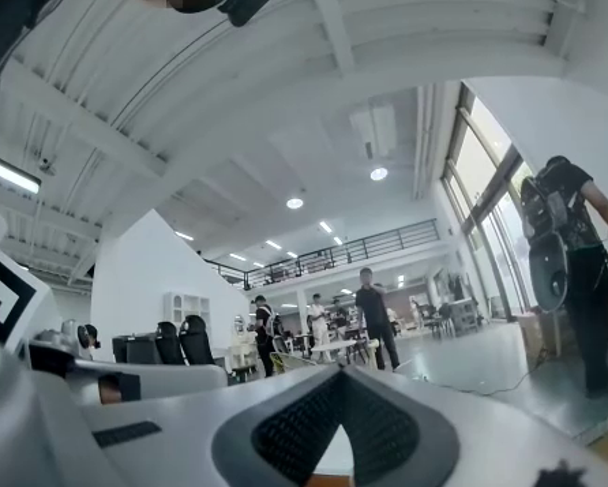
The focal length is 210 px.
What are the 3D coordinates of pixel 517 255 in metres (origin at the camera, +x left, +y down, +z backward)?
(-3.668, 0.121, -2.394)

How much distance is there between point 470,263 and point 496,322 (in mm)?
1623

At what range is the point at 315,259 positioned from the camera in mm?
7315

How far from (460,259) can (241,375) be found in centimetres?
553.1

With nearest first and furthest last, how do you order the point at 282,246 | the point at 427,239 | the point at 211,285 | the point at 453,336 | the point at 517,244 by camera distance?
1. the point at 517,244
2. the point at 453,336
3. the point at 211,285
4. the point at 427,239
5. the point at 282,246

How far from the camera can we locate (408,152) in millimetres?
5268

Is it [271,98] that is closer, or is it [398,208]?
[271,98]

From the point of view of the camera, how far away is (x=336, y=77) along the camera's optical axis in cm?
123.5

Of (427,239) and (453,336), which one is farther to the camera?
(427,239)

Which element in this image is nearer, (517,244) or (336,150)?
(517,244)

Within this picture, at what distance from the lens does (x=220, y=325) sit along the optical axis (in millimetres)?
4571

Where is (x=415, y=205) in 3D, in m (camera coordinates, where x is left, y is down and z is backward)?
(-3.780, -1.403, -6.384)

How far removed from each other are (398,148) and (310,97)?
4.910 metres

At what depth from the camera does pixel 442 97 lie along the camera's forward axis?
3.069 meters

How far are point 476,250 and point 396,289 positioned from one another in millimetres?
2851

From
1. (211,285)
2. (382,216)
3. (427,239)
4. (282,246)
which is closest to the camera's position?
(211,285)

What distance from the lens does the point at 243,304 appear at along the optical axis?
5.728 metres

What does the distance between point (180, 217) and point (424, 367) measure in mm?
9096

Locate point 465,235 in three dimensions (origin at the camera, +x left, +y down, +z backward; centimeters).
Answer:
(-423.9, -31.1, -440.1)

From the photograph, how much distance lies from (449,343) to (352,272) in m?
3.797

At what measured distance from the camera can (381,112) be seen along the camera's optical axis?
4.125 m

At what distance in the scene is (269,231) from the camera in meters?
7.912

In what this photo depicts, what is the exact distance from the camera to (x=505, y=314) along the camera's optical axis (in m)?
2.858
